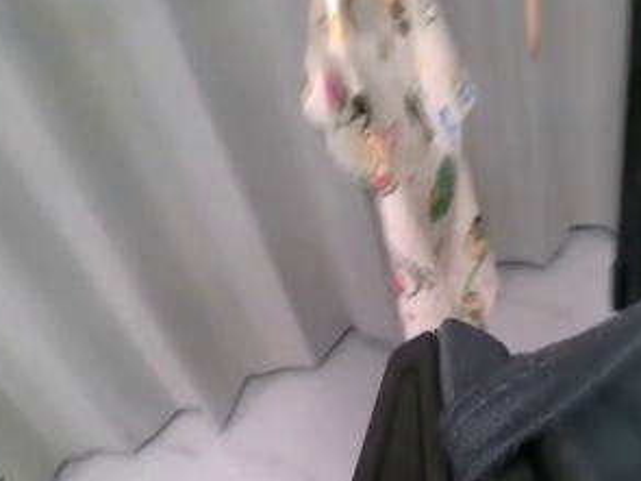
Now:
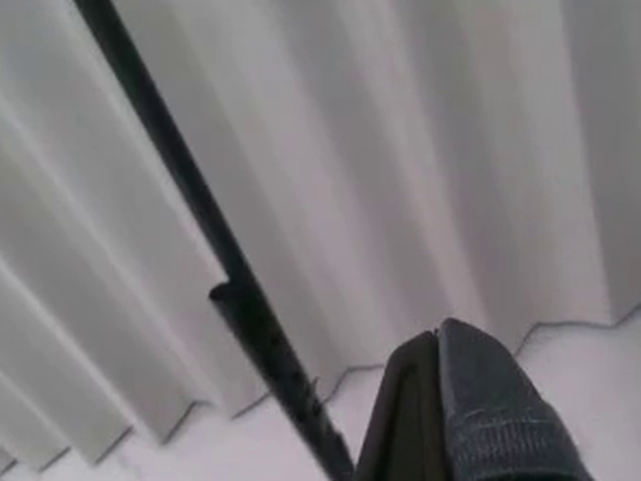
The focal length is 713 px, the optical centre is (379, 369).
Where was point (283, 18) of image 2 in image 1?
out of view
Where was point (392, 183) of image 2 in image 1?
[67, 265]
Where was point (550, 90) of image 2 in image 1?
[206, 159]
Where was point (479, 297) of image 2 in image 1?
[183, 362]
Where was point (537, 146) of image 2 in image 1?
[207, 212]
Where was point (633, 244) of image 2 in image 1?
[316, 288]
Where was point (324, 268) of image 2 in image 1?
[11, 363]
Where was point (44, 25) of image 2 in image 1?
out of view
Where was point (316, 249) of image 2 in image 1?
out of view
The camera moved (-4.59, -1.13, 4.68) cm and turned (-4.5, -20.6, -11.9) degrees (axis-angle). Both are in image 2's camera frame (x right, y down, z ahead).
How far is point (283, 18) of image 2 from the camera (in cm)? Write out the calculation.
In image 1: out of view, so can't triangulate
Depth: about 104.3 cm
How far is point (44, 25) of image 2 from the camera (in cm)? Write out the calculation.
In image 1: out of view, so can't triangulate
Depth: about 102.4 cm
